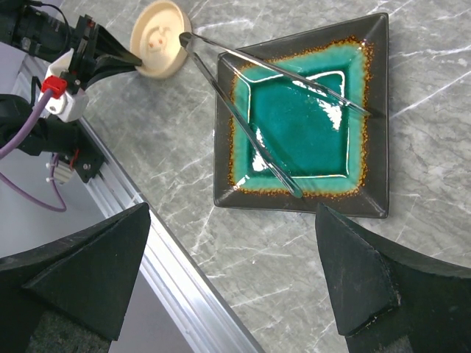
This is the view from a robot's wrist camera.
the metal rail at pixel (184,294) approach depth from the fingertips: 57 mm
the green square dish at pixel (294,205) approach depth from the fingertips: 104 mm
the metal rail at pixel (184,294) sideways correction: 80 mm to the left
